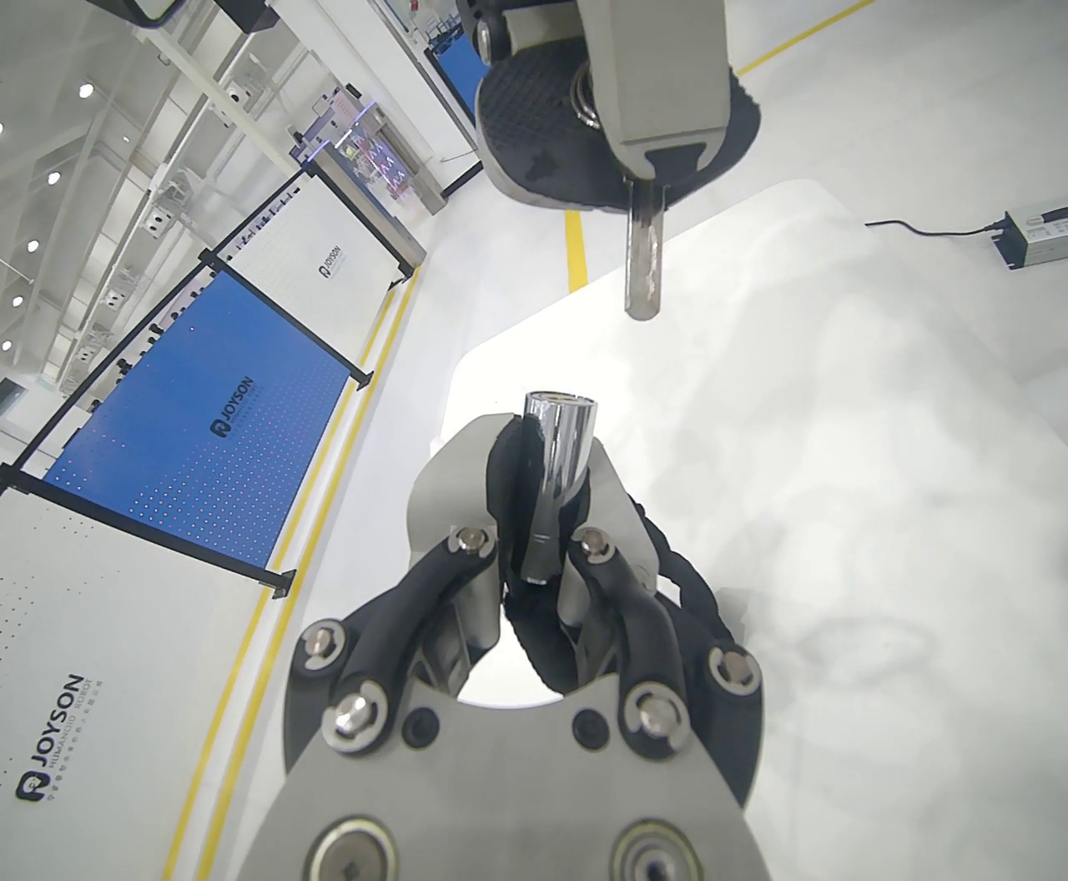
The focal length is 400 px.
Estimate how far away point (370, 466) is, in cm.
215.9
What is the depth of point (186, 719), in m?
1.64
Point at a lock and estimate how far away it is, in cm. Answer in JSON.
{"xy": [562, 434], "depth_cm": 9.9}
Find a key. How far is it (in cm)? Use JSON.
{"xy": [642, 266], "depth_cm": 8.4}
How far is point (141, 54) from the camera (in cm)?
309.3
